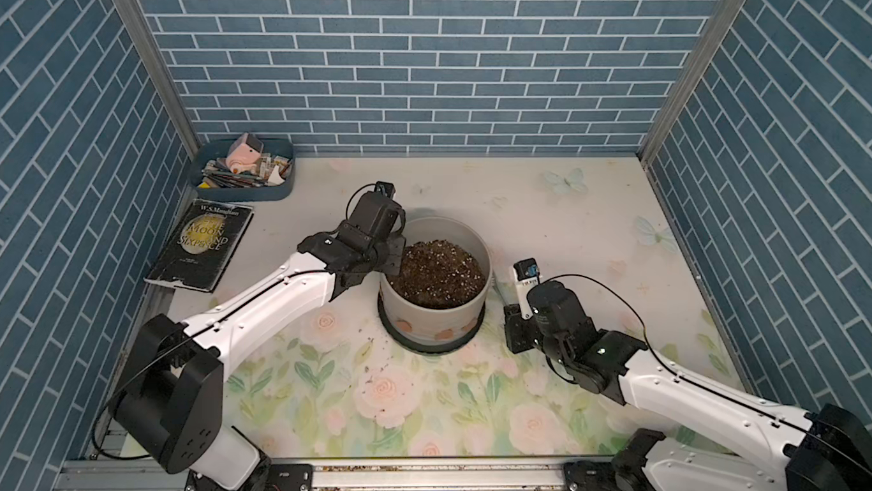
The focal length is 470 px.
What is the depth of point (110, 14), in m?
0.909
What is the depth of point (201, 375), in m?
0.423
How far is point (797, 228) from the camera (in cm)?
79.4
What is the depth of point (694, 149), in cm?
108.2
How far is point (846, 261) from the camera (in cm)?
70.8
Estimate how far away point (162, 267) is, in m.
0.995
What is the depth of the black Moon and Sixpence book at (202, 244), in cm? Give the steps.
Edge pixels: (177, 286), (226, 202)
Physical span ~ 21.9 cm
Span in the image = sqrt((226 - 177)**2 + (286 - 202)**2) = 97 px
Distance from the camera = focal length * physical span / span in the image = 470 * 21.9 / 97 = 106.1 cm
